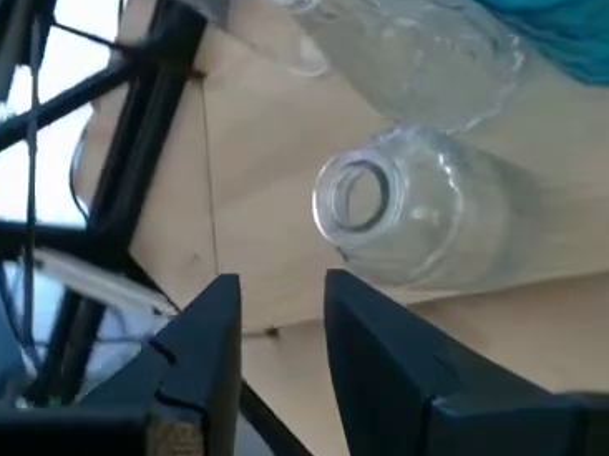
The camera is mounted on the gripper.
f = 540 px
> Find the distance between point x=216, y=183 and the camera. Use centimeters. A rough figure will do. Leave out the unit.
40
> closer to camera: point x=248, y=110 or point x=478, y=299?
point x=478, y=299
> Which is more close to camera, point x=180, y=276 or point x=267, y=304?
point x=267, y=304
